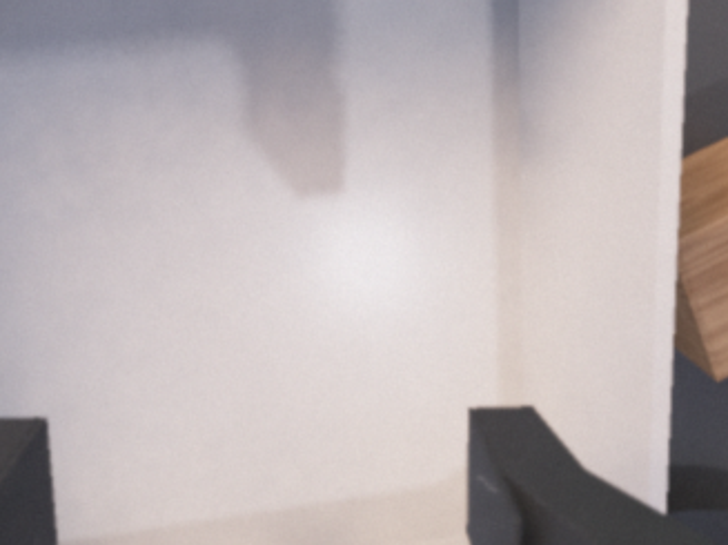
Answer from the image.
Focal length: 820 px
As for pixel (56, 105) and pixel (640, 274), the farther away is pixel (56, 105).
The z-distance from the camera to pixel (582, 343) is 18.1 cm.
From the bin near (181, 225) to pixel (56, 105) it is 3.9 cm.
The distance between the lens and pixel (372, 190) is 19.8 cm.
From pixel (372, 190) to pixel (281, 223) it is 2.3 cm.
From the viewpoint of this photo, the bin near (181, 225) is 19.3 cm away.
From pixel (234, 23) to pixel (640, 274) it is 10.0 cm.
